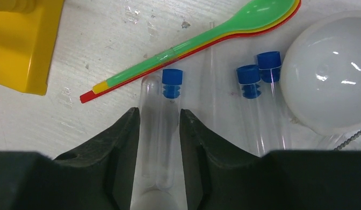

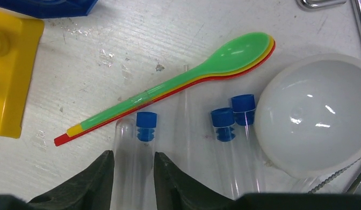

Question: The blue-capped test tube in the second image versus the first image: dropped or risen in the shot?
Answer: Dropped

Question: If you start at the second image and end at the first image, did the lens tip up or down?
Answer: Down

